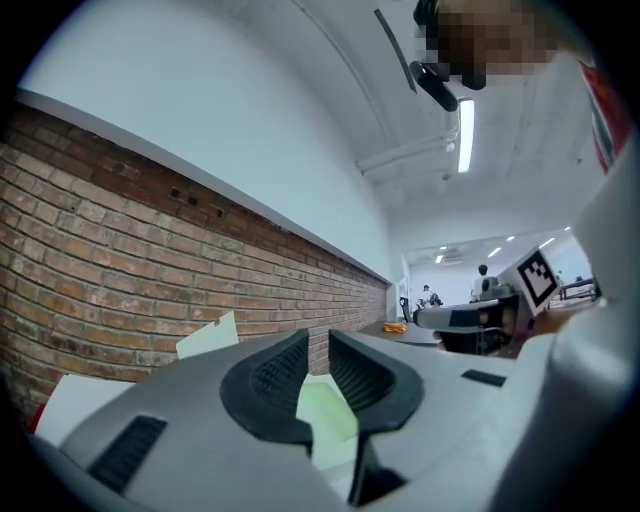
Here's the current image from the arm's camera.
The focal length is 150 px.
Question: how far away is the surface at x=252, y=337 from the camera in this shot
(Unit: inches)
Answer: Approximately 24.0 inches.

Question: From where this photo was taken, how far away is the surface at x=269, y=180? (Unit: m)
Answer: Approximately 0.633 metres.

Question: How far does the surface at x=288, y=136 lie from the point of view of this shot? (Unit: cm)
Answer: Approximately 76.7 centimetres.

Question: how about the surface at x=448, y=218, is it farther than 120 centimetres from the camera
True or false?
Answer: True.

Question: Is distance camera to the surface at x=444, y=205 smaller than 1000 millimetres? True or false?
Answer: False.

